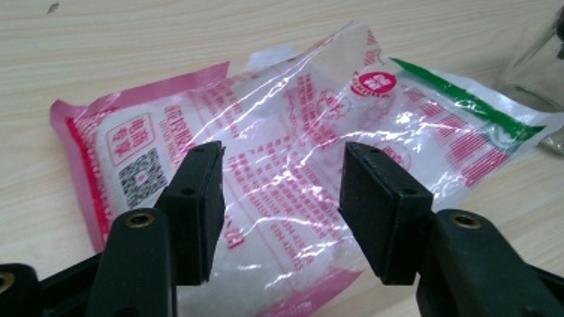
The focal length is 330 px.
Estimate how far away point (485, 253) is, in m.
0.061
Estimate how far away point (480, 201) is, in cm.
19.8
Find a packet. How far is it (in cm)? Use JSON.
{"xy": [340, 94], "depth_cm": 18.0}
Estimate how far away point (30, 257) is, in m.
0.142
